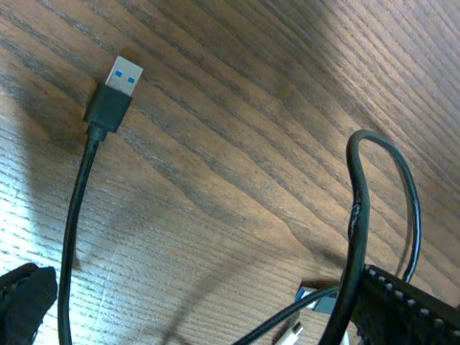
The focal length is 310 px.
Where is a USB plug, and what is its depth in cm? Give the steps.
Position in the image: (109, 103)
Edge pixels: (95, 132), (130, 62)
Size in the image = √((130 − 95)² + (132 − 62)²) = 78 px
True size ≈ 3.4 cm
Depth = focal length × true size / size in the image = 310 × 3.4 / 78 = 13.5 cm
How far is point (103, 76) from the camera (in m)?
0.133
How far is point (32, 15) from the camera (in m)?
0.120
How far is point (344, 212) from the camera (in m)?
0.193
